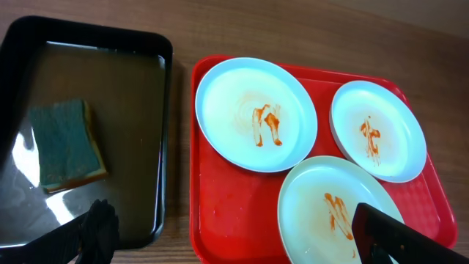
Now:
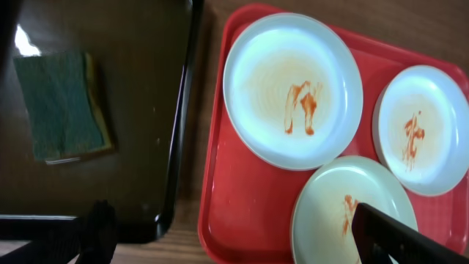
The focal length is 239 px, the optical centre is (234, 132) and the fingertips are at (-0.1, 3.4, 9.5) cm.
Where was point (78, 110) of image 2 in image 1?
[78, 141]
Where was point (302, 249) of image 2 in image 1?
[295, 248]
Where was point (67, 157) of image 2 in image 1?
[67, 181]
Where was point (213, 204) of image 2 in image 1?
[202, 217]
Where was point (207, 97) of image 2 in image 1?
[185, 127]
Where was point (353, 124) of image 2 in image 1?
[312, 131]
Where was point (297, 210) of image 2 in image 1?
[280, 209]
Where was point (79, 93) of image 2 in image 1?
[79, 129]
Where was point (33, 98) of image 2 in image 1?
[42, 136]
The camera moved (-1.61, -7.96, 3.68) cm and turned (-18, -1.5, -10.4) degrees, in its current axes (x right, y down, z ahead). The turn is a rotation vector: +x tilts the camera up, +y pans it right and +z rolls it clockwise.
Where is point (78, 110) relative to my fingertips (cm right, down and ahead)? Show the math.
Same point in image 1: (78, 141)
Lens distortion: small
Corrected for the turn = (78, 141) rotated by (18, 1.5, 10.4) degrees = (86, 35)
Shift in y = 35 - 110 = -75 px
Pixels from centre = 35 - 132 = -97 px
Depth = (focal length * move down - pixels from centre * move ahead) / shift = (239 * (-7.96) - (-97) * 3.68) / (-75) = (-1902.44 - (-356.96)) / (-75) = -1545.48 / (-75) = 20.6 cm
Right of the camera: about -13.7 cm
Down from the camera: about -1.9 cm
Offset = (right, down, depth) - fingertips = (-13.7, -1.9, 20.6) - (-0.1, 3.4, 9.5) = (-13.6, -5.3, 11.1) cm
Is that point where the fingertips would close? no
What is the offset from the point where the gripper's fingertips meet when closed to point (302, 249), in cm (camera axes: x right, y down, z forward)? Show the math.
Same point in image 1: (295, 248)
Lens distortion: small
Corrected for the turn = (295, 248) rotated by (18, 1.5, 10.4) degrees = (282, 174)
Shift in y = 174 - 249 = -75 px
Pixels from centre = 174 - 132 = 42 px
Depth = (focal length * move down - pixels from centre * move ahead) / shift = (239 * (-7.96) - 42 * 3.68) / (-75) = (-1902.44 - 154.56) / (-75) = -2057 / (-75) = 27.4 cm
Right of the camera: about 7.9 cm
Down from the camera: about 13.6 cm
Offset = (right, down, depth) - fingertips = (7.9, 13.6, 27.4) - (-0.1, 3.4, 9.5) = (8.0, 10.2, 17.9) cm
Is that point where the fingertips would close? no
